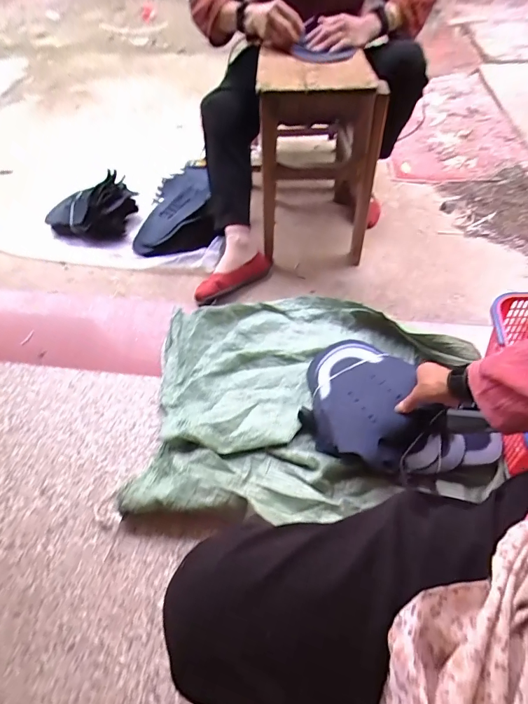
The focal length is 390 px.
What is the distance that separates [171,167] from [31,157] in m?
0.660

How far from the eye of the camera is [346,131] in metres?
0.998

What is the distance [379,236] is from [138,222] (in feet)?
2.543

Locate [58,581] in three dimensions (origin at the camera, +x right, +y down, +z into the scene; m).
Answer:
(-0.352, 0.392, 0.669)

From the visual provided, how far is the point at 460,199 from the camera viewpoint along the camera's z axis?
1.377m

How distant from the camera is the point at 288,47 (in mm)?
917

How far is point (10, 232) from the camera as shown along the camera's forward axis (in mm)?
1570

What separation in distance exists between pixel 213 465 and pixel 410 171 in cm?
135.3

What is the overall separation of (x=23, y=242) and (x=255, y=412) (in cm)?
138.0

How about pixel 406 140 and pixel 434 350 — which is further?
pixel 406 140

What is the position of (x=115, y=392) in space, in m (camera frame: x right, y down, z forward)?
(-0.329, 0.091, 0.864)

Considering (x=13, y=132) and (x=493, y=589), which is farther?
(x=13, y=132)

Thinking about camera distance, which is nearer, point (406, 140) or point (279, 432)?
point (279, 432)

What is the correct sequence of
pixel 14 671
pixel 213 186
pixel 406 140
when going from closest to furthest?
pixel 14 671 → pixel 213 186 → pixel 406 140

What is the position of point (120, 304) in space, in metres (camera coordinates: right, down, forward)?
(-0.372, -0.124, 1.010)

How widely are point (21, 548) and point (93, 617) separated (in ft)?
0.610

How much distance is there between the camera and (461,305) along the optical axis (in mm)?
1009

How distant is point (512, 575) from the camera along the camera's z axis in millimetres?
263

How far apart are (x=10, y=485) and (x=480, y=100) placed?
236.1 centimetres

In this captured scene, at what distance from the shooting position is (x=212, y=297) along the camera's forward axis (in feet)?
3.189

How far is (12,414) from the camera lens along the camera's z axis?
85.0cm

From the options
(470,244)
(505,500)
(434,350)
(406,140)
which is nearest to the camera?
(505,500)

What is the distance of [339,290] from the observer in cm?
104.3
